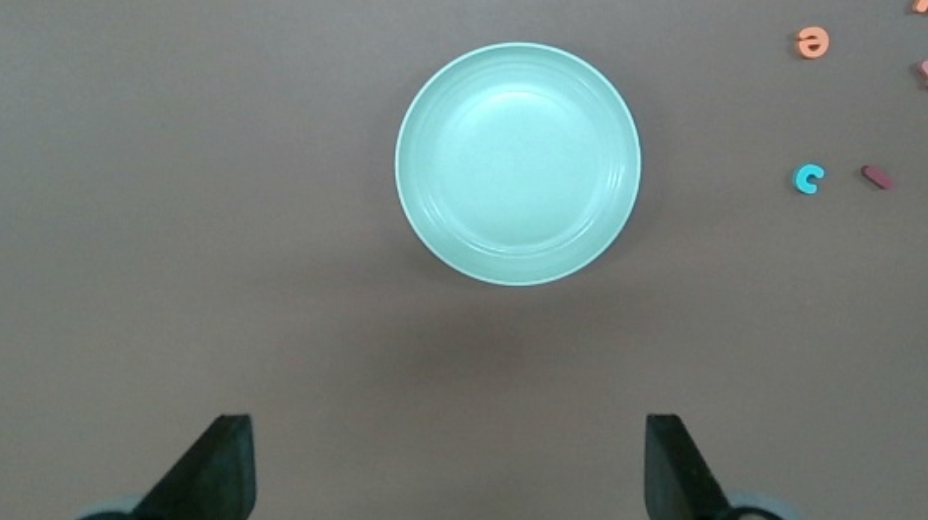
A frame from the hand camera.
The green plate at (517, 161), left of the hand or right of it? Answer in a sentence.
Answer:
To line up with the green plate at (517, 161), the gripper must shift right.
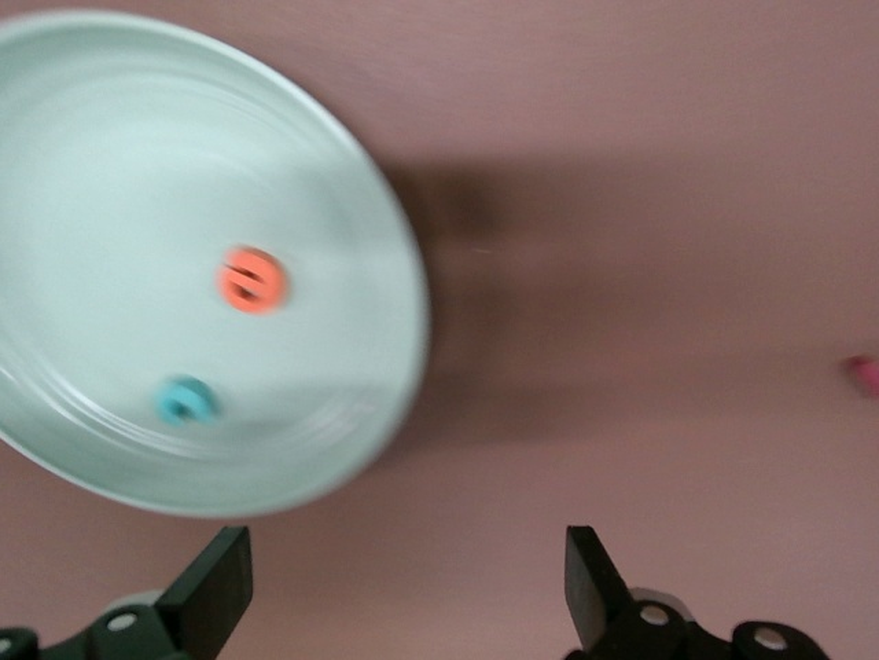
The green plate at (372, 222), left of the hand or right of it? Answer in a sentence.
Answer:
To line up with the green plate at (372, 222), the gripper must shift left.
